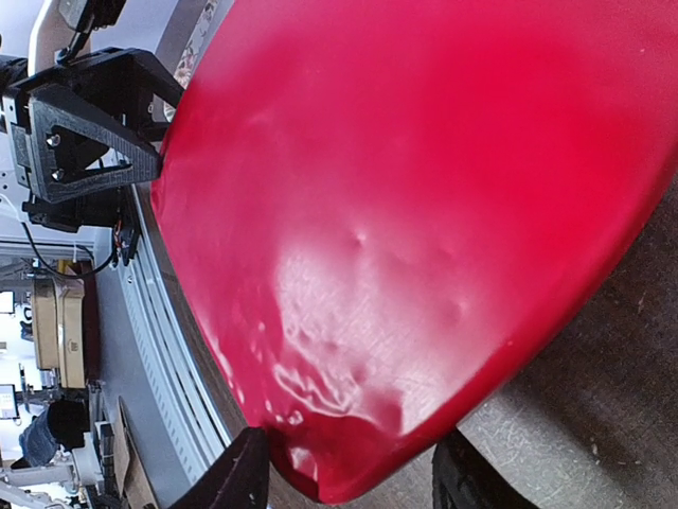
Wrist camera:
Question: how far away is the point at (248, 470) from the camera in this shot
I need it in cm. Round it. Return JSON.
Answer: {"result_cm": 7}

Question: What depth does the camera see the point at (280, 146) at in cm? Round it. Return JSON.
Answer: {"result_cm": 10}

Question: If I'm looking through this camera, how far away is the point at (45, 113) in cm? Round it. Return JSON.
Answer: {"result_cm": 12}

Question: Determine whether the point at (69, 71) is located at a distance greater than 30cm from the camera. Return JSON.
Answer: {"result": false}

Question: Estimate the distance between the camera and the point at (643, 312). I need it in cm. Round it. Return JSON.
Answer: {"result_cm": 9}

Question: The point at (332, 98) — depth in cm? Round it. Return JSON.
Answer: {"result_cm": 8}

